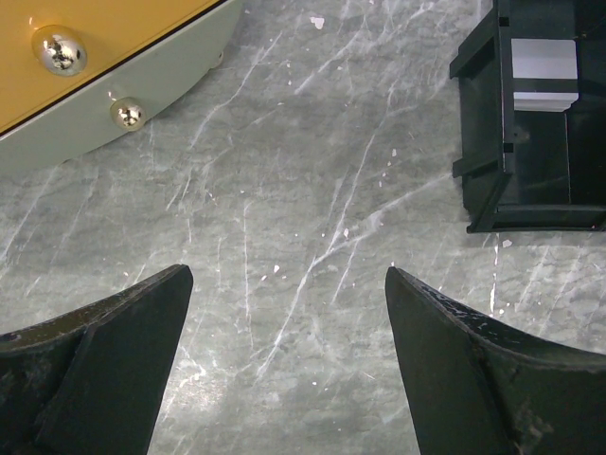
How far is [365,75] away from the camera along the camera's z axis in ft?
1.083

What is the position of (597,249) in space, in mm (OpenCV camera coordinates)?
(268, 18, 332)

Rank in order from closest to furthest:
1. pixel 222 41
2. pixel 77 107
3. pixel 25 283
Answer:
pixel 77 107 → pixel 222 41 → pixel 25 283

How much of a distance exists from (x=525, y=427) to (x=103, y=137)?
1.015 ft

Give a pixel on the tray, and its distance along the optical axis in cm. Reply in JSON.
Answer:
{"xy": [488, 142], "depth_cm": 27.5}

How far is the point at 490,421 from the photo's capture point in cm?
7.9

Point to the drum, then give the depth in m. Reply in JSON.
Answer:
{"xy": [95, 85], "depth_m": 0.226}

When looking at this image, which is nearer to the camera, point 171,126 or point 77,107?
point 77,107

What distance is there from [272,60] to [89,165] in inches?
7.17

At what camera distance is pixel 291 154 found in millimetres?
323

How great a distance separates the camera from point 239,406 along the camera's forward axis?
1.016 ft

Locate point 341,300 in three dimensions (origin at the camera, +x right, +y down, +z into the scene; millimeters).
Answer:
(34, 61, 318)

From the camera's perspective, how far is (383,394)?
12.44 inches

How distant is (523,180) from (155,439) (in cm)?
38.9

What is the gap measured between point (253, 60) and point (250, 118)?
5.2 cm

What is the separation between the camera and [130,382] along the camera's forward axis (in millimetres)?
107

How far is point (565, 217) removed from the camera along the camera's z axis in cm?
29.1

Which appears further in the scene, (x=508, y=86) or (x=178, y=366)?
(x=178, y=366)

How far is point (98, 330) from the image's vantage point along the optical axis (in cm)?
9.1
